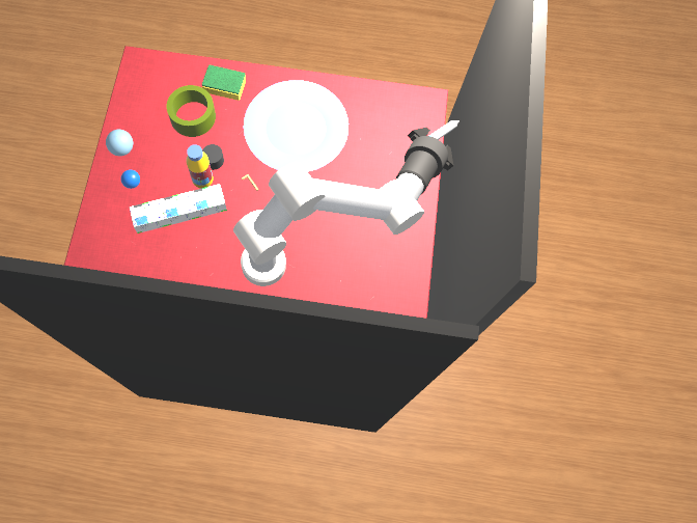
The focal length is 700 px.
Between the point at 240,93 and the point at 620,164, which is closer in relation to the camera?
the point at 240,93

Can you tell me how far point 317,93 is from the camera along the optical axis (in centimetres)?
155.5

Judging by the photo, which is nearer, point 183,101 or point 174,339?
point 174,339

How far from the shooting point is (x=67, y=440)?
215.3cm

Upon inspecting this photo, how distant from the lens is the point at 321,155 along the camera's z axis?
150.6 cm

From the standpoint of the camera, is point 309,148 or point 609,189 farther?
point 609,189

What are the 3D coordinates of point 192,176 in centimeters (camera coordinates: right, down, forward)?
(-32.5, -17.6, 143.2)

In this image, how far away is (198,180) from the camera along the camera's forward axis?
1435mm

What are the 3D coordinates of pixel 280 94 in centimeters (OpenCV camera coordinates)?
(-15.2, -37.3, 154.9)

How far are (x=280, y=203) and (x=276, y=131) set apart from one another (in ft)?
1.277

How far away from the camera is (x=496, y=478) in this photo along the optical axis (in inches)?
87.12

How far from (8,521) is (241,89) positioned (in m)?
1.512

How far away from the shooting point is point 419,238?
1.470m

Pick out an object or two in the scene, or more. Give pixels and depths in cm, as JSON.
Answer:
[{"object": "ball", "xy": [130, 179], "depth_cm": 142.8}, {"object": "cap", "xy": [214, 156], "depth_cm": 146.5}, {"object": "sponge", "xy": [224, 82], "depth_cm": 152.6}]

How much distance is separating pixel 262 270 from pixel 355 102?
46.3cm

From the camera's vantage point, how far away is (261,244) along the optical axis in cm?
123.3

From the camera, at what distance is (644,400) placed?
233.0 cm

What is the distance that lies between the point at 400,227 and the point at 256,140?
0.434 meters
